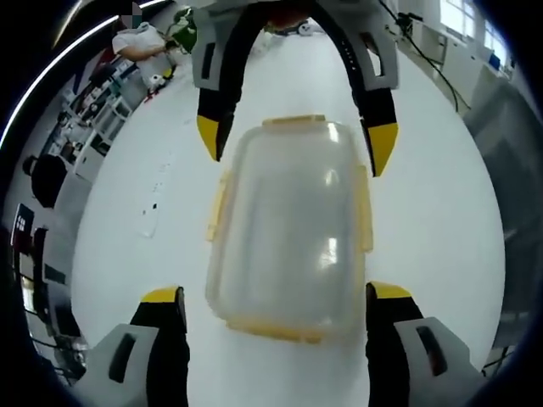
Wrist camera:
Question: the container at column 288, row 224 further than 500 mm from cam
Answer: no

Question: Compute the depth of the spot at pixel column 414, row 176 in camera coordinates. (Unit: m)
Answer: 0.177

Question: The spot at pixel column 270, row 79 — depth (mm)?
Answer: 337

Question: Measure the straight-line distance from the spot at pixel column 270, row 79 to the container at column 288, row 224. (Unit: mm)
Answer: 337

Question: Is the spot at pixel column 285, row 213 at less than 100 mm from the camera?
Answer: no

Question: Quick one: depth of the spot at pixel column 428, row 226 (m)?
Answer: 0.150

